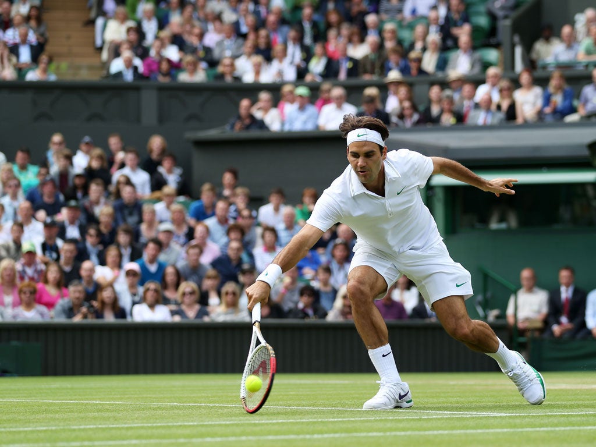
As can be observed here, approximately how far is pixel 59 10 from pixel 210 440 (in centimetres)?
2148

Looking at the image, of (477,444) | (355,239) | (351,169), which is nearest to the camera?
(477,444)

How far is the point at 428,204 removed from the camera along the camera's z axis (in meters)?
18.8

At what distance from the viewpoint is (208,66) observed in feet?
73.9

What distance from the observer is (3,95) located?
2134 centimetres

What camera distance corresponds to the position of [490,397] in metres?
8.70

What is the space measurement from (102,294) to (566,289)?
6.82 m

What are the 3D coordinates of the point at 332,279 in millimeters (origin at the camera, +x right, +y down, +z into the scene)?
(519, 833, 16766)

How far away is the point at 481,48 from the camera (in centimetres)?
2300

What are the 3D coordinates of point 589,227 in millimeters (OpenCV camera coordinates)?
(4702, 61, 18062)

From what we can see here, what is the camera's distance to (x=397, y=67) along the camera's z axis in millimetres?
21156

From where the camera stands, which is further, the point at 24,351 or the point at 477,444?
the point at 24,351

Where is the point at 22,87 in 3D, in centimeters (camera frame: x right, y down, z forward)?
(-525, -260, 2138)

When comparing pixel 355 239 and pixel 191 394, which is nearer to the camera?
pixel 191 394

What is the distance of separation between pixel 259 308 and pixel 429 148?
476 inches

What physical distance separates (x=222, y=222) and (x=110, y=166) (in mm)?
3197

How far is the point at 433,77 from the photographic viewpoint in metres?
20.3

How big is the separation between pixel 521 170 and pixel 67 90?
29.1 feet

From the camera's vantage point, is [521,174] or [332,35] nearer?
[521,174]

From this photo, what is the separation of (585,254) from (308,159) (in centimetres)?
534

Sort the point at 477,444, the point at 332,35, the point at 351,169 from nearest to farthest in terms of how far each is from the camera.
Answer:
the point at 477,444 < the point at 351,169 < the point at 332,35

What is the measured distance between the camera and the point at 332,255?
16.9 metres

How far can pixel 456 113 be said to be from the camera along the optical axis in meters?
19.3
